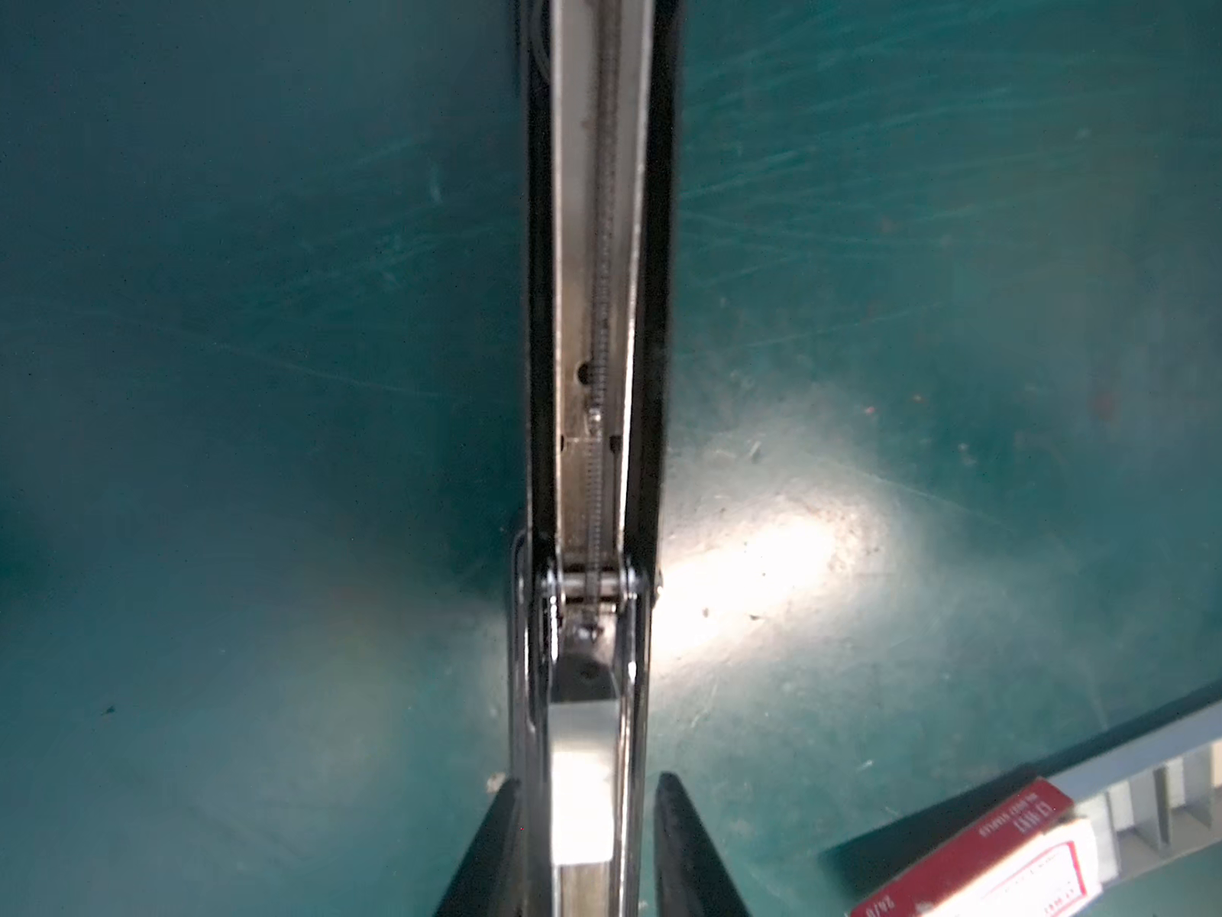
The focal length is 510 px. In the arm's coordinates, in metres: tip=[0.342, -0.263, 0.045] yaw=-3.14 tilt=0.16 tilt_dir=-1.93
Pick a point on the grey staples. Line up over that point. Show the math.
Grey staples: at (1167, 801)
Spot straight below the gripper: (585, 787)
Error right in the picture ≈ 0.172 m
Error up in the picture ≈ -0.048 m
Picture right, in the arm's axes = (cos(yaw), sin(yaw)) = (cos(-3.14), sin(-3.14)) = (-1.000, -0.002)
Picture up, in the arm's axes = (-sin(yaw), cos(yaw)) = (0.002, -1.000)
Move = error right × picture right + error up × picture up = 0.172 × (-1.000, -0.002) + (-0.048) × (0.002, -1.000) = (-0.172, 0.048) m
Goal = tip + move = (0.342, -0.263) + (-0.172, 0.048) = (0.170, -0.215) m
Length of the move = √((-0.172)² + 0.048²) = 0.179 m
Lined up to begin with (within 0.02 m)? 0.179 ≥ 0.02, so no
